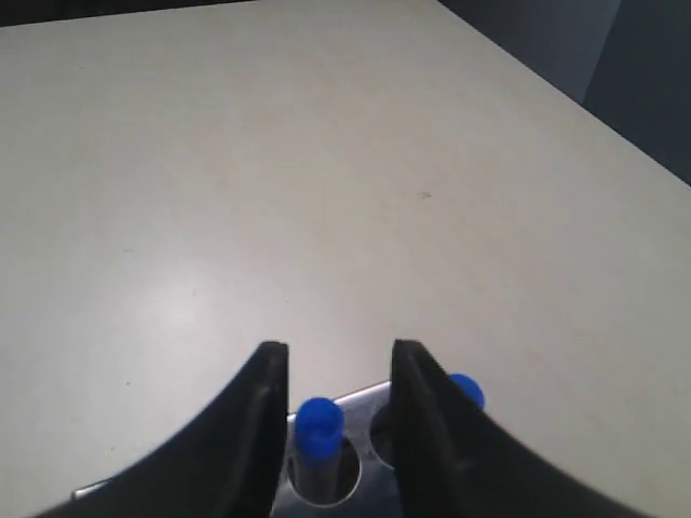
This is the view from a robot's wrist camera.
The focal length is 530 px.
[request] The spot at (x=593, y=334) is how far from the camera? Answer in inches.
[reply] 11.9 in
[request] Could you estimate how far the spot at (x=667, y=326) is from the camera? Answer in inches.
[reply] 12.1 in
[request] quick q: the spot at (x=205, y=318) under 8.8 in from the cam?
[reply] no
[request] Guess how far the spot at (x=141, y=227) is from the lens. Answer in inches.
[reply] 14.0 in
